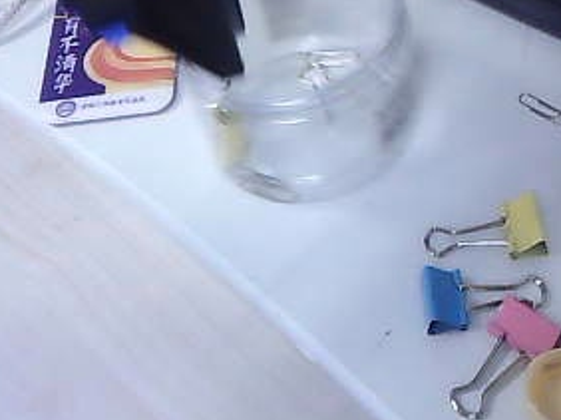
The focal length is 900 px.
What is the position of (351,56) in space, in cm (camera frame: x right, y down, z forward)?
(3.5, -7.7, 45.1)

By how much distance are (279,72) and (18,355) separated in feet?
0.616

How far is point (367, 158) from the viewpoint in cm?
41.0

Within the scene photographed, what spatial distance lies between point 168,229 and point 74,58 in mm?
120

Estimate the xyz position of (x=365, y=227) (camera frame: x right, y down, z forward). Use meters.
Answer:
(0.036, 0.008, 0.388)

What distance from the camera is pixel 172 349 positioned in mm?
437

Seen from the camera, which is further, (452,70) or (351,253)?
(452,70)

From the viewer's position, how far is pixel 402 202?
39.2 centimetres

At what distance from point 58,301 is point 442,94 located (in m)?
0.217

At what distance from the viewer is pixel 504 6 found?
0.439 m

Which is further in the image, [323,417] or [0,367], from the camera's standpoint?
[0,367]

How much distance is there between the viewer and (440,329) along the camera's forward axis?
13.73 inches

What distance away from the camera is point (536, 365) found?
328 millimetres

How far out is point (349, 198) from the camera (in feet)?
1.307

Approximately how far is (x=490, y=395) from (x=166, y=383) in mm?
162

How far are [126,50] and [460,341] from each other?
237 mm

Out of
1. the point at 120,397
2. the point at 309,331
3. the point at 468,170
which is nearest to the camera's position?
the point at 309,331

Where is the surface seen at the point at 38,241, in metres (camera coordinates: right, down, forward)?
(-0.128, 0.017, 0.490)

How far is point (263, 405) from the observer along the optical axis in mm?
410

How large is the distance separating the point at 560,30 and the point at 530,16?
0.017 metres

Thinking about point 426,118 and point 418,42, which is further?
point 418,42

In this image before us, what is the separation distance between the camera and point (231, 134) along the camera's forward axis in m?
0.434

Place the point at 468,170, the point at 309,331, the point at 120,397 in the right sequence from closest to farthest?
1. the point at 309,331
2. the point at 468,170
3. the point at 120,397
